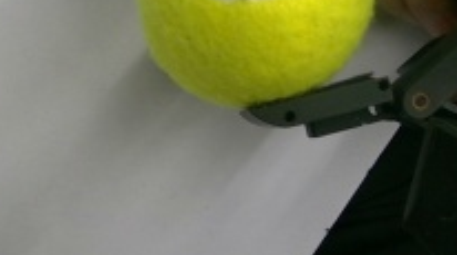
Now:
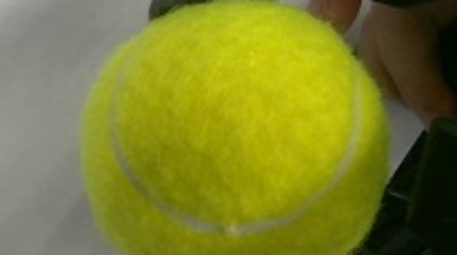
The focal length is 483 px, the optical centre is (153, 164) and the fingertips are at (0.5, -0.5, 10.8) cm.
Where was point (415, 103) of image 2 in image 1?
[419, 8]
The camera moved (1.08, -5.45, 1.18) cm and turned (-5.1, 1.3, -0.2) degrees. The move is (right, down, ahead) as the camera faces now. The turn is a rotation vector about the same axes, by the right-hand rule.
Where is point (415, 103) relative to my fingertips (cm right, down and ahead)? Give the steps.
In image 1: (419, 8)
Lens distortion: small
With the camera's turn undone = (419, 8) rotated by (5.1, -1.3, 0.2) degrees = (414, -38)
Disparity in y = -38 - 103 = -141 px
Pixels from centre = -38 - 164 = -202 px
Depth = (focal length * move down - pixels from centre * move ahead) / disparity = (483 * (-5.45) - (-202) * 1.18) / (-141) = (-2632.35 - (-238.36)) / (-141) = -2393.99 / (-141) = 17.0 cm
Right of the camera = (x - centre x) * depth / focal length = (415 - 153) * 17.0 / 483 = 9.2 cm
Down from the camera = (y - centre y) * depth / focal length = (103 - 164) * 17.0 / 483 = -2.1 cm
Offset = (right, down, depth) - fingertips = (9.2, -2.1, 17.0) - (0.5, -0.5, 10.8) = (8.7, -1.6, 6.2) cm
Between the fingers? no
